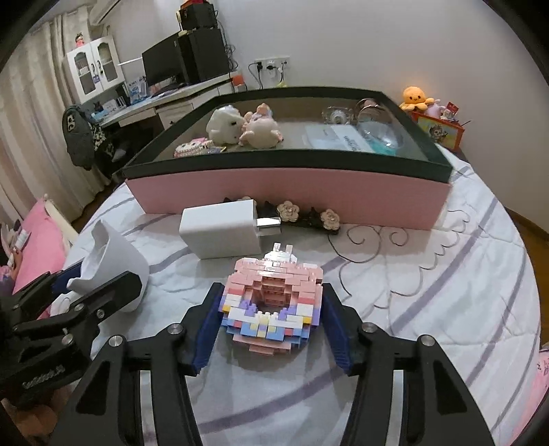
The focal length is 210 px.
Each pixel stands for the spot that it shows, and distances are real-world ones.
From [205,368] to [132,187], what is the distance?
177 mm

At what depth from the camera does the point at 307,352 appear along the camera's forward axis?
0.10 m

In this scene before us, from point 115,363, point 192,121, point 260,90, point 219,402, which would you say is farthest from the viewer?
point 260,90

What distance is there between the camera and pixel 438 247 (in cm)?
12.4

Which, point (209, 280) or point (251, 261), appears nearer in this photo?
point (251, 261)

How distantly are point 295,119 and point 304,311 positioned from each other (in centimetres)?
30.0

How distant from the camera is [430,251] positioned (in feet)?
0.40

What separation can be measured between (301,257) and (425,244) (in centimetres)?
9.8

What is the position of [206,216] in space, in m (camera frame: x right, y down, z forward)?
(-0.040, -0.012, 0.128)

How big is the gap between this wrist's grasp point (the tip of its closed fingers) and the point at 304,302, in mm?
38

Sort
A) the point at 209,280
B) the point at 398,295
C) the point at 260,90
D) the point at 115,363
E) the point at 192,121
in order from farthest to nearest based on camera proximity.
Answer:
the point at 260,90 > the point at 192,121 > the point at 209,280 > the point at 398,295 > the point at 115,363

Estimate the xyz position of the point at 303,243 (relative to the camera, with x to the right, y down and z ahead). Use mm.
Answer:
(23, 6, 148)

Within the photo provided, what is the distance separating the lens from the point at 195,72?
92.1 cm

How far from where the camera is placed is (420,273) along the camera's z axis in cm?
11.5

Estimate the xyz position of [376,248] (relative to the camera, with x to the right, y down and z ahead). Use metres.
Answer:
(0.074, 0.009, 0.135)

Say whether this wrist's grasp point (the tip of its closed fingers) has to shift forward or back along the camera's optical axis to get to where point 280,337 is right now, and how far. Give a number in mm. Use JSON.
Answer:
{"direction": "back", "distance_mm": 43}

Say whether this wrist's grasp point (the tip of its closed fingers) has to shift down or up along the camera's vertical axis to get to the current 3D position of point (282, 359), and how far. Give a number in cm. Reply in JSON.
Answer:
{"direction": "down", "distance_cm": 3.0}

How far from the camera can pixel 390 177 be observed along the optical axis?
0.12 m

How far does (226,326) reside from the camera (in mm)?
96

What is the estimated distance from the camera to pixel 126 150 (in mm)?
1369

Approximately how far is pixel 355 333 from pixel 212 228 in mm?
96

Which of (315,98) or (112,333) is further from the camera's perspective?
(315,98)

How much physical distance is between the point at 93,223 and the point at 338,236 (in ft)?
0.96

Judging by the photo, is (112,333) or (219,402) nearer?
(219,402)

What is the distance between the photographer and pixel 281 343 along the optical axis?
3.50 inches

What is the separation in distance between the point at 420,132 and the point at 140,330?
10.82 inches

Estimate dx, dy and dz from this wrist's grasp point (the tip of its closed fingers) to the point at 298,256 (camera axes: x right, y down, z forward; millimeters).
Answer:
(18, -22, 13)
